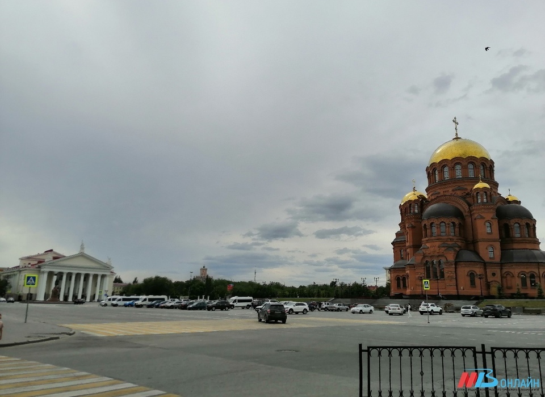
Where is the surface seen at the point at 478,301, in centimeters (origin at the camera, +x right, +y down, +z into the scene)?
(3063, 1530, 5719)

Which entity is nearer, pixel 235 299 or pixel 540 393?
pixel 540 393

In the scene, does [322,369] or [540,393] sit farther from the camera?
[322,369]

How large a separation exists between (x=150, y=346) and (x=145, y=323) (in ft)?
42.1

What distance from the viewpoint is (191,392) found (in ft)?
25.4

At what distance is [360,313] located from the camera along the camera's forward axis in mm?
50000

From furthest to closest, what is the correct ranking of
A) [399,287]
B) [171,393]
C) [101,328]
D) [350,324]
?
[399,287] → [350,324] → [101,328] → [171,393]

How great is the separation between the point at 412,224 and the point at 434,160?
13.5 metres

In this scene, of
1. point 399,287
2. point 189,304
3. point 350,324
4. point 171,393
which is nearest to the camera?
point 171,393

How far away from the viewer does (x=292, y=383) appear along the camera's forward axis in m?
8.60

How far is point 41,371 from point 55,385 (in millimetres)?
1869

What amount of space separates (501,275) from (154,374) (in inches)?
2560

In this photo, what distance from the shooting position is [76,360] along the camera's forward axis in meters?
11.1

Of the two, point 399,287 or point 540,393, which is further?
point 399,287

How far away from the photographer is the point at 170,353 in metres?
12.7

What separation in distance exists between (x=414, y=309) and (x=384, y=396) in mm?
56442

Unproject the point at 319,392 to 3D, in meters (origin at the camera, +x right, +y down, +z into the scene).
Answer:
(0.96, 3.94, 7.83)

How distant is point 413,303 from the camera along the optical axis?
62.2 metres

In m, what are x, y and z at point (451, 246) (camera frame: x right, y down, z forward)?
(28.56, 7.74, 61.44)

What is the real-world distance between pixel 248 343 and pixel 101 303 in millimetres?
68240

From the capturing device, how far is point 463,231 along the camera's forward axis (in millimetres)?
65875

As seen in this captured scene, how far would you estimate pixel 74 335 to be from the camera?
59.3 ft

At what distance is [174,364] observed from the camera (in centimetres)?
1070
